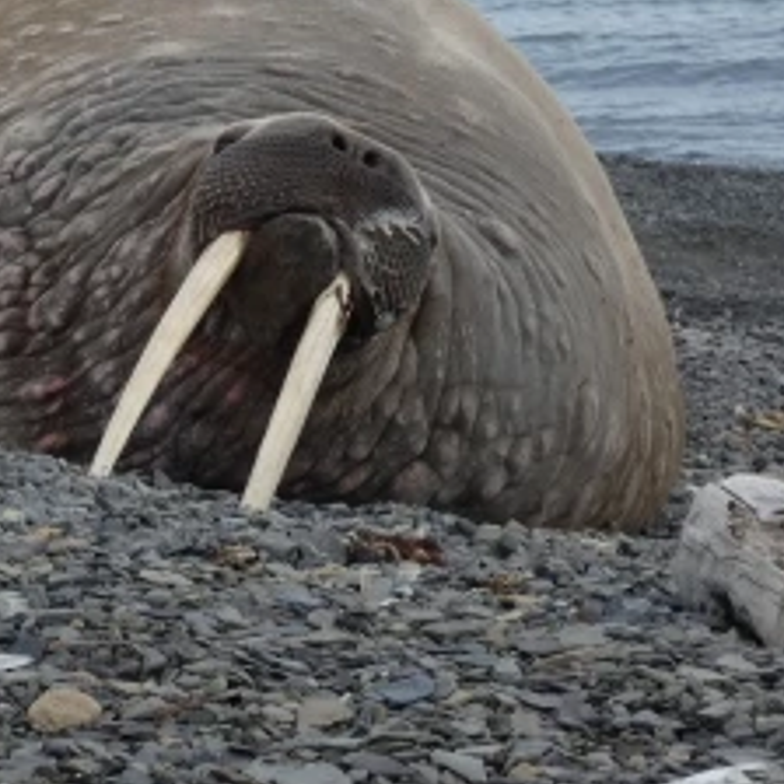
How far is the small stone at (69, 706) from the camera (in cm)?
904.7
